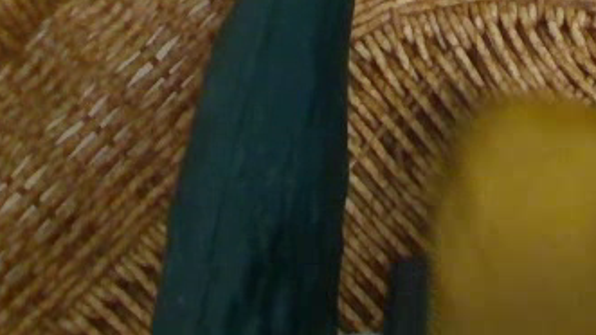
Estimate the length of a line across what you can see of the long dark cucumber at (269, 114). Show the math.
True span ≈ 2.8 cm
Endpoints: (199, 107), (344, 123)
Span in pixels = √((344 - 199)² + (123 - 107)²) = 146 px
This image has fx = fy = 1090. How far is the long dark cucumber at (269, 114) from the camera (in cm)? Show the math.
Depth = focal length · true span / span in pixels = 1090 · 2.8 / 146 = 20.9 cm
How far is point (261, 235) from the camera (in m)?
0.201
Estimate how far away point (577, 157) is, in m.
0.273
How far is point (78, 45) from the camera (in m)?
0.250
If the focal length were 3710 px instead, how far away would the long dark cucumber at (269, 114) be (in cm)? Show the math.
Depth = focal length · true span / span in pixels = 3710 · 2.8 / 146 = 71.2 cm
